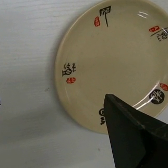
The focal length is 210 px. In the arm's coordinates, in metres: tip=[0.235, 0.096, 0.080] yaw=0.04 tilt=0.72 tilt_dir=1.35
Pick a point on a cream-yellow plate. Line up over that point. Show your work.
Cream-yellow plate: pixel (119, 63)
Going straight down, the gripper lands at: (38, 78)
Gap right in the image ≈ 0.092 m
Gap up in the image ≈ 0.013 m
Image right, in the arm's axes = (cos(yaw), sin(yaw)) = (cos(0.04), sin(0.04)) = (0.999, 0.040)
Image up, in the arm's axes = (-sin(yaw), cos(yaw)) = (-0.040, 0.999)
Move = gap right × image right + gap up × image up = 0.092 × (0.999, 0.040) + 0.013 × (-0.040, 0.999) = (0.091, 0.017) m
New position = tip + move = (0.235, 0.096) + (0.091, 0.017) = (0.326, 0.113) m
Length of the move = √(0.091² + 0.017²) = 0.093 m
Already lined up (within 0.02 m)? 0.093 ≥ 0.02, so no
